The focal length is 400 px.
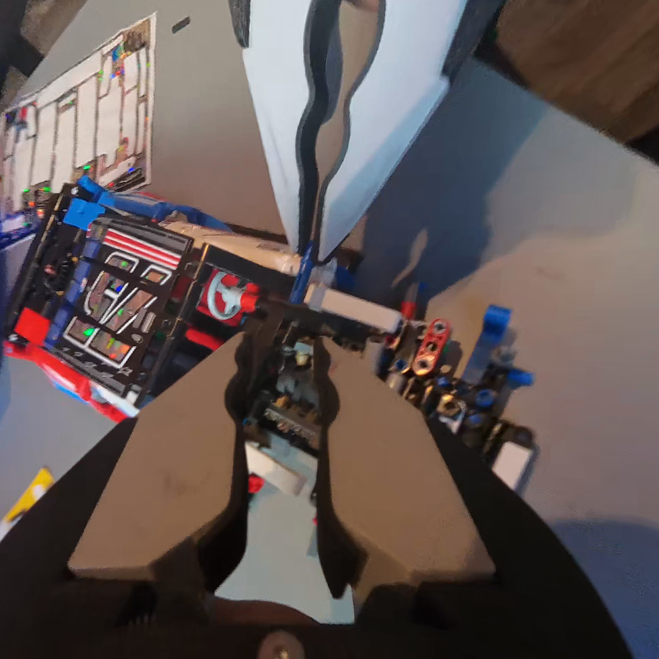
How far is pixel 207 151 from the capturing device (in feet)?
0.92

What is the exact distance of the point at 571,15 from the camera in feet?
3.31

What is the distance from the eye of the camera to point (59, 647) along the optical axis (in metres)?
0.04

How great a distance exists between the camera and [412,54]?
4.80 inches

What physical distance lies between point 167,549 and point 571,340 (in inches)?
6.70

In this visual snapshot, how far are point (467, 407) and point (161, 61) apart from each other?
1.117ft

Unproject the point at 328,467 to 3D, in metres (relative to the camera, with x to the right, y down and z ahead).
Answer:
(-0.001, 0.028, 0.079)

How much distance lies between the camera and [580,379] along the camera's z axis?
6.66 inches

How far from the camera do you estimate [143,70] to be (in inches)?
13.00

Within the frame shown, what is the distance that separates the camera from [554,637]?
0.06m

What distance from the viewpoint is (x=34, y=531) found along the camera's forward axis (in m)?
0.06

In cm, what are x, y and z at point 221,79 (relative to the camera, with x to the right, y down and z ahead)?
(-7.9, -16.9, 29.5)

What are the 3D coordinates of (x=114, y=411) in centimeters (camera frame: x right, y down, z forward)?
(-12.1, 4.7, 20.7)

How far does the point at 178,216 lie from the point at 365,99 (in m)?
0.13

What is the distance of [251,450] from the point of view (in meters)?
0.15
